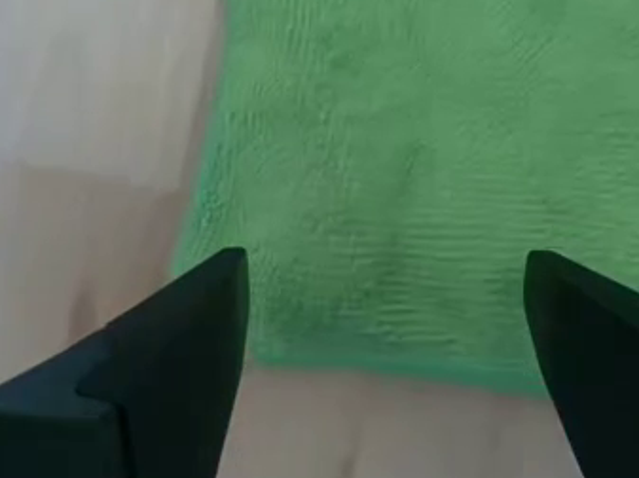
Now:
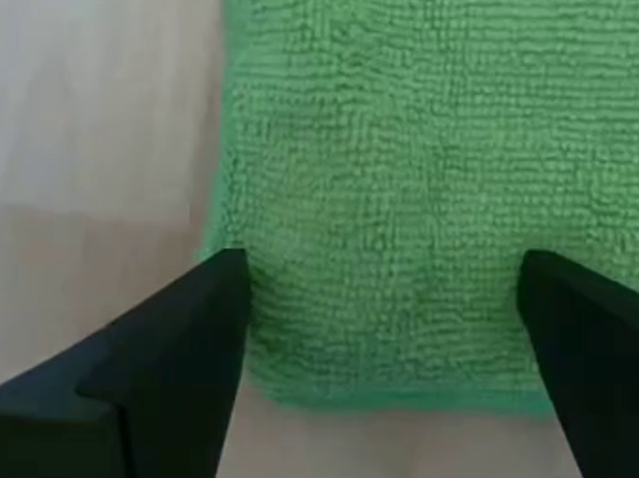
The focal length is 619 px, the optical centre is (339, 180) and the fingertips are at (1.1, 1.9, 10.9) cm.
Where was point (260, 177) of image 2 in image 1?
[241, 163]
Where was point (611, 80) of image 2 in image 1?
[568, 94]
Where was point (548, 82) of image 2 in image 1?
[511, 93]
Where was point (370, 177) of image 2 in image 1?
[342, 169]
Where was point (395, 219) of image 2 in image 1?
[362, 207]
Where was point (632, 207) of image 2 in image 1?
[580, 209]
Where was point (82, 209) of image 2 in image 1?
[86, 169]
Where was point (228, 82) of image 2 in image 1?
[221, 75]
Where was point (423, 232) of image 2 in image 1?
[387, 221]
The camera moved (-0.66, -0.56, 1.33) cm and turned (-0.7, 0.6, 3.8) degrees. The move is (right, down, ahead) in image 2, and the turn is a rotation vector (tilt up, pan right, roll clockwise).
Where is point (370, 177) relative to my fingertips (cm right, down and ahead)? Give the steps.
Match in image 1: (342, 169)
Lens distortion: small
Without the rotation = (342, 169) rotated by (0.7, -0.6, -3.8) degrees = (335, 161)
Parallax in x = 335 - 370 = -35 px
Pixels from centre = 335 - 339 = -4 px
Depth = (focal length * move right - pixels from centre * move ahead) / parallax = (619 * (-0.66) - (-4) * 1.33) / (-35) = (-408.54 - (-5.32)) / (-35) = -403.22 / (-35) = 11.5 cm
Right of the camera = (x - centre x) * depth / focal length = (370 - 339) * 11.5 / 619 = 0.6 cm
Down from the camera = (y - centre y) * depth / focal length = (177 - 180) * 11.5 / 619 = -0.1 cm
From the fingertips = (right, down, depth) - fingertips = (0.6, -0.1, 11.5) - (1.1, 1.9, 10.9) = (-0.5, -2.0, 0.6) cm
Would closing now pinch that exact spot? maybe
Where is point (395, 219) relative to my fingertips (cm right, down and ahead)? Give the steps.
Match in image 1: (362, 207)
Lens distortion: small
Without the rotation = (362, 207) rotated by (0.7, -0.6, -3.8) degrees = (357, 198)
Parallax in x = 357 - 395 = -38 px
Pixels from centre = 357 - 339 = 18 px
Depth = (focal length * move right - pixels from centre * move ahead) / parallax = (619 * (-0.66) - 18 * 1.33) / (-38) = (-408.54 - 23.94) / (-38) = -432.48 / (-38) = 11.4 cm
Right of the camera = (x - centre x) * depth / focal length = (395 - 339) * 11.4 / 619 = 1.0 cm
Down from the camera = (y - centre y) * depth / focal length = (219 - 180) * 11.4 / 619 = 0.7 cm
From the fingertips = (right, down, depth) - fingertips = (1.0, 0.7, 11.4) - (1.1, 1.9, 10.9) = (-0.1, -1.2, 0.5) cm
Would closing now pinch that exact spot? maybe
